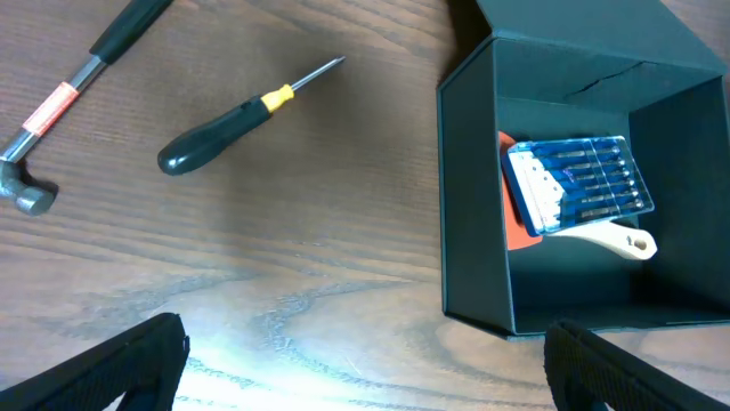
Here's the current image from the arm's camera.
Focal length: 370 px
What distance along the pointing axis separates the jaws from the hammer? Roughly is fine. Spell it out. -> Five inches
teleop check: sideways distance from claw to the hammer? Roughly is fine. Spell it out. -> Left: eight inches
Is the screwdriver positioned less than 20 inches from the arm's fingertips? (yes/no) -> Yes
